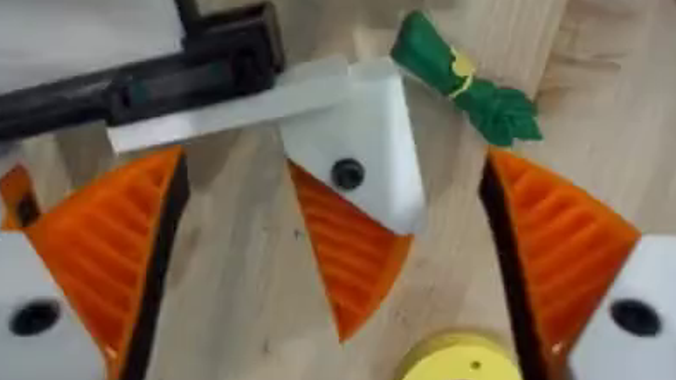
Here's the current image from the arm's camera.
(1) From this vantage point, how far off is the spot at pixel (547, 42)? No need to be exact. Write numbers in words.
Solution: thirty-eight centimetres
(2) In this picture, how far from the camera is the spot at pixel (262, 231)? No need to be exact. Write numbers in words.
Solution: forty centimetres
(3) is the camera less than 80 centimetres away from the spot at pixel (332, 329)
Solution: yes
(4) Depth reading at the spot at pixel (246, 253)? No need to be exact. Write numbers in words.
Solution: forty centimetres
(5) Which is the more distant of the spot at pixel (229, 76) and the spot at pixel (415, 262)?
Solution: the spot at pixel (415, 262)
(6) So how far away from us is the spot at pixel (649, 24) in this picture? No need to be exact. Write numbers in words.
Solution: thirty-eight centimetres
(7) how far is it the spot at pixel (262, 231) to the spot at pixel (415, 262)
No need to be exact. Write numbers in words.
Solution: ten centimetres
(8) How far do you reckon the spot at pixel (246, 253) is from the spot at pixel (649, 24)? No need to be exact. Write numbers in words.
Solution: twenty-eight centimetres
